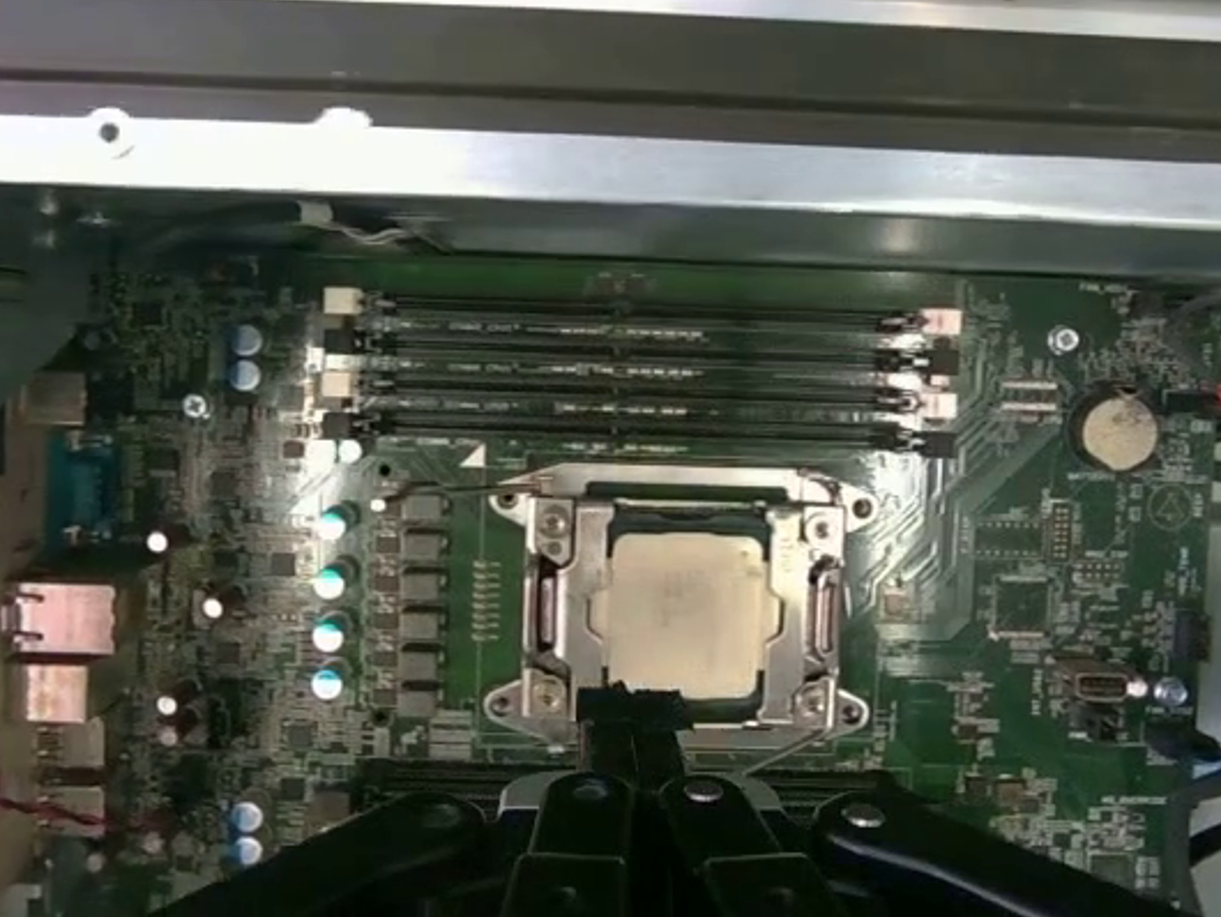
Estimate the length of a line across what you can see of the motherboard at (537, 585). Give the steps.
Actual span ≈ 30.7 cm
Edge pixels: (19, 585), (1203, 585)
Span in pixels = 1203 − 19 = 1184 px
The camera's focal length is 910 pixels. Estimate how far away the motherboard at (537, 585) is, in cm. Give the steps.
Depth = focal length × actual span / span in pixels = 910 × 30.7 / 1184 = 23.6 cm
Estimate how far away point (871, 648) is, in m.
0.248
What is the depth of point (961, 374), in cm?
24.6
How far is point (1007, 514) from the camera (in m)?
0.247
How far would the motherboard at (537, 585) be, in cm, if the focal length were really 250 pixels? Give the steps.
Depth = focal length × actual span / span in pixels = 250 × 30.7 / 1184 = 6.5 cm
